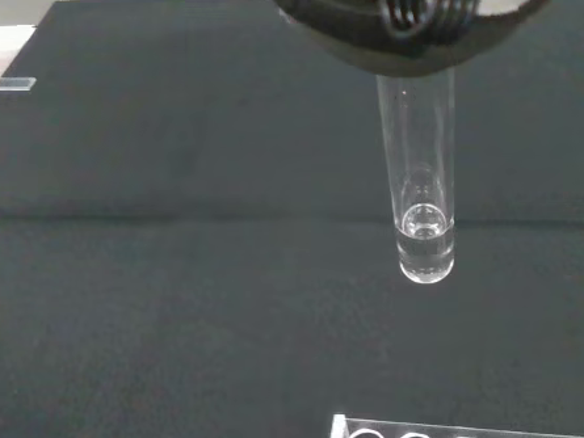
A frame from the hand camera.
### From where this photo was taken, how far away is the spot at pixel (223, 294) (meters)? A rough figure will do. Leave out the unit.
0.56

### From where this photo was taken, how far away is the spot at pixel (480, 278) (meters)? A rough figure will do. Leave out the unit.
0.53

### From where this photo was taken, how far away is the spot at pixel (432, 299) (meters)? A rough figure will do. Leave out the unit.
0.53

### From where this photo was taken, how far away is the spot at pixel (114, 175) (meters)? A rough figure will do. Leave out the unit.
0.68

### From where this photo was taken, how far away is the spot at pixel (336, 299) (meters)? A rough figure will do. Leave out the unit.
0.54

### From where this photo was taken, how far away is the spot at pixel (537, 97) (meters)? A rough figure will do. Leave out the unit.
0.66

